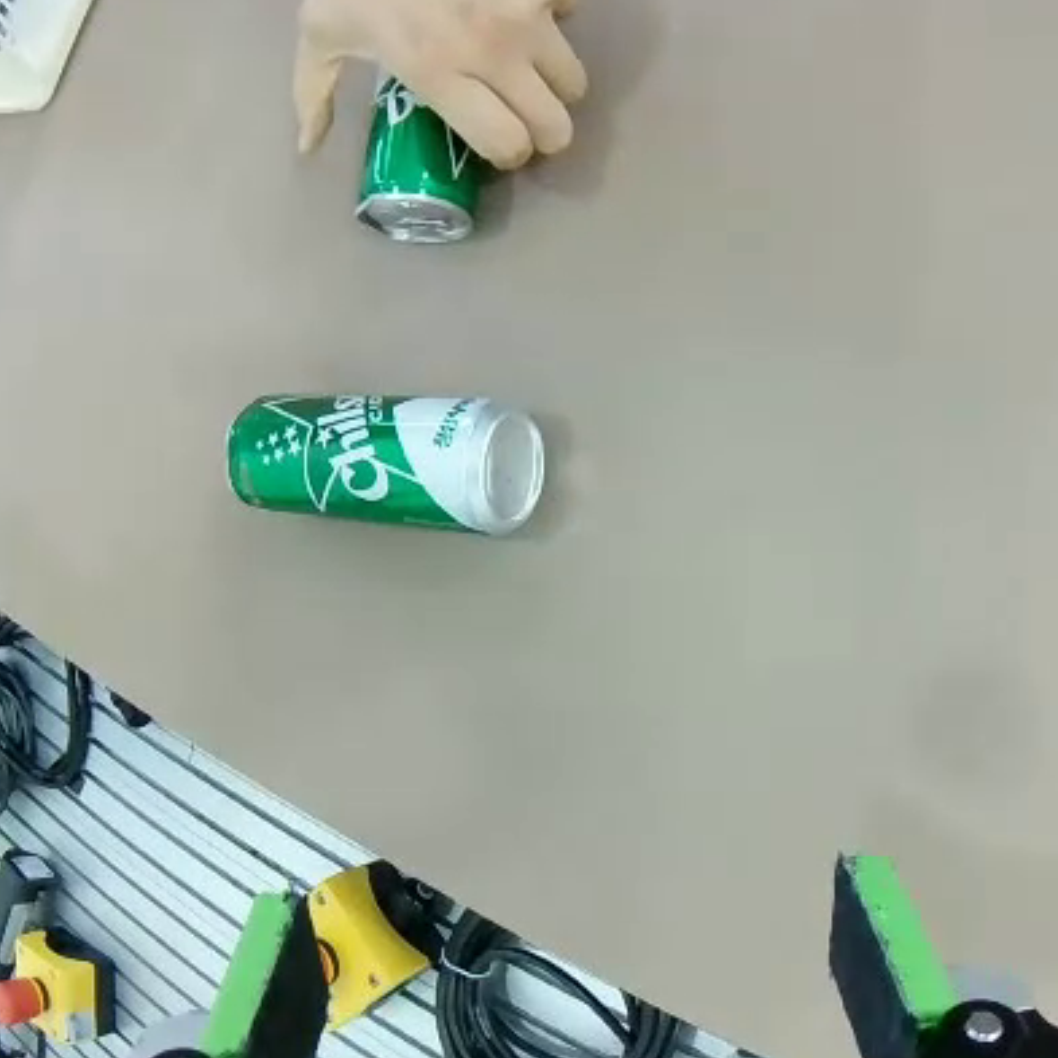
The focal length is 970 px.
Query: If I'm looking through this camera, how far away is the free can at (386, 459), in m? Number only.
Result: 0.359
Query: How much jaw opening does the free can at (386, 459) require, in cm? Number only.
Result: 5.0
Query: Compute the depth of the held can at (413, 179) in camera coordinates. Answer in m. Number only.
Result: 0.362
